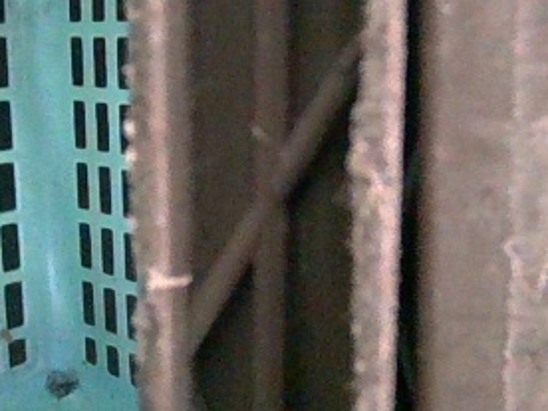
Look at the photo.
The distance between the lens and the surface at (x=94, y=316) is 175mm.
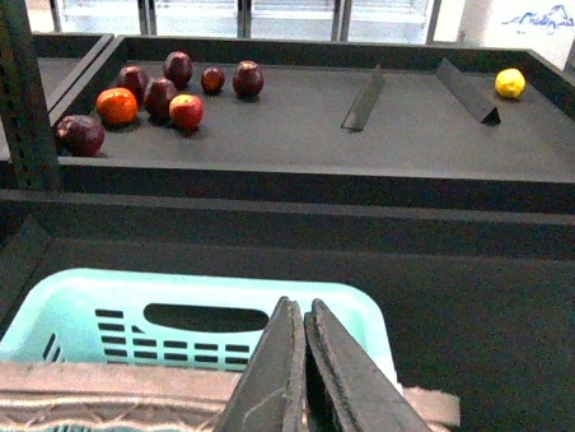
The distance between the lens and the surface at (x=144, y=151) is 1002mm.
